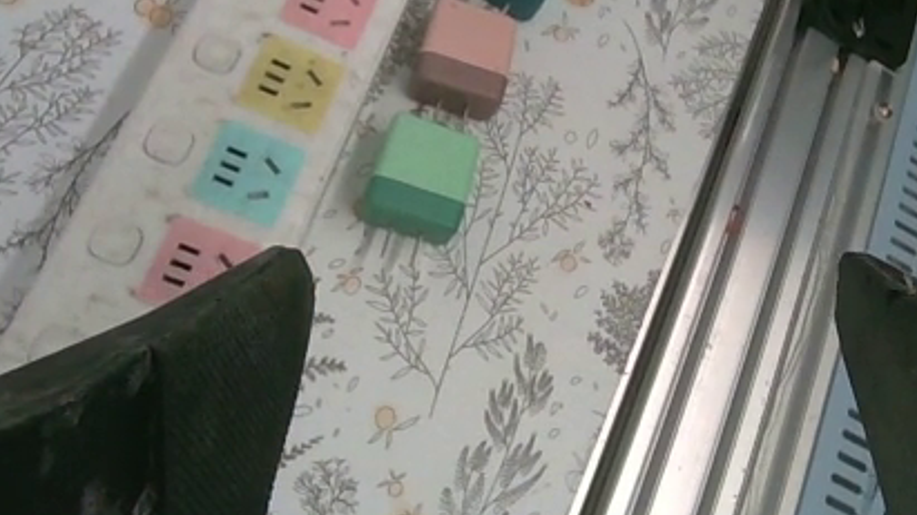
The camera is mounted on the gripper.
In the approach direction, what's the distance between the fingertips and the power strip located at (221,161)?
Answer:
Approx. 5 in.
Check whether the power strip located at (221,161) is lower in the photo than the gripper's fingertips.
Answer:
No.
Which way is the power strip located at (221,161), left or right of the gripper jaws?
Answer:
The answer is left.
